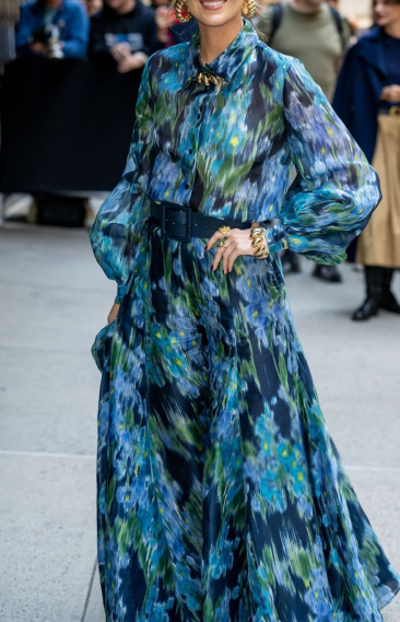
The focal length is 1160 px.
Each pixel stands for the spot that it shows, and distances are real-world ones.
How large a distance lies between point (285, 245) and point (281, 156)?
0.24 m

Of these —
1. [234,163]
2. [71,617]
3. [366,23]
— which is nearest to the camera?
[234,163]

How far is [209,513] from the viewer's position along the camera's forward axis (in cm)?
306

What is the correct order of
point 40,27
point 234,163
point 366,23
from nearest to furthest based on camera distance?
1. point 234,163
2. point 40,27
3. point 366,23

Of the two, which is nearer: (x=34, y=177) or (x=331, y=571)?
(x=331, y=571)

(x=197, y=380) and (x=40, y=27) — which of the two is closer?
(x=197, y=380)

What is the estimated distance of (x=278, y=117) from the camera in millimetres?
2950

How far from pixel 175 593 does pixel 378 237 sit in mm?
4579

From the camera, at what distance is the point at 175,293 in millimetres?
3080

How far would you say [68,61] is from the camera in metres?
9.53

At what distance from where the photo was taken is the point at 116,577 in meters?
3.11

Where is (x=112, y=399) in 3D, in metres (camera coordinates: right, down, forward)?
(-0.24, 0.24, 3.13)

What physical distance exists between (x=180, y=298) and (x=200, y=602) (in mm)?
833

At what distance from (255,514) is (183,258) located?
2.26 ft

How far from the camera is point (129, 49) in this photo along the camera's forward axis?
958 cm

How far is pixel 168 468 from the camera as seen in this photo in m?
3.16

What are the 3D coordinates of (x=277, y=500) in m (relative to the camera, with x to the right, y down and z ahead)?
(0.20, 0.49, 3.02)

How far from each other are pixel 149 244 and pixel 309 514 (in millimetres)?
843

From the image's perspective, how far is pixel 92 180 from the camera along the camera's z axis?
9.60 meters

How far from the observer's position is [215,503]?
306 centimetres

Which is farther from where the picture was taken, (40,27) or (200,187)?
(40,27)

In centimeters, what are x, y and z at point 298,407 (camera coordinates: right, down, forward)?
(26, 26, 310)

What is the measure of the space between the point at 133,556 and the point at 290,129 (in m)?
1.20
